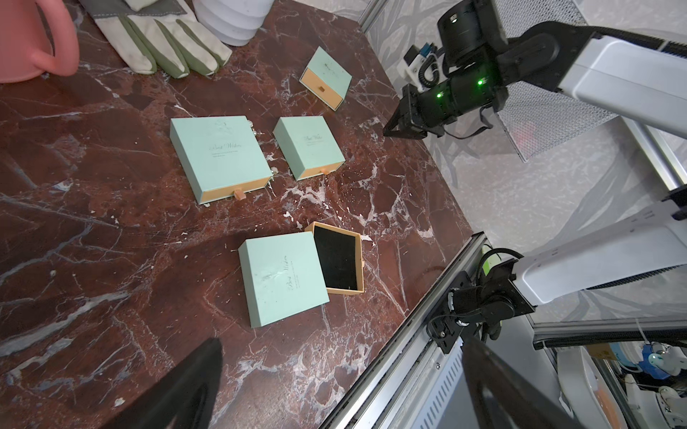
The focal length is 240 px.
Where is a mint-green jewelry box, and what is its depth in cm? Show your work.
Pixel: (280, 260)
Edge pixels: (244, 284), (321, 271)
Apparent size = √((321 − 244)² + (284 − 271)²) = 78 px
True size ≈ 9.5 cm
Depth = focal length × true size ÷ apparent size = 240 × 9.5 ÷ 78 = 29.2 cm
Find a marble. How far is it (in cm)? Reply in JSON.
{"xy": [122, 285], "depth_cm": 23.3}
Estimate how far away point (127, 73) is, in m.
0.304
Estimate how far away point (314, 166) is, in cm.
38.3
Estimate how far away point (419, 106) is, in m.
0.402
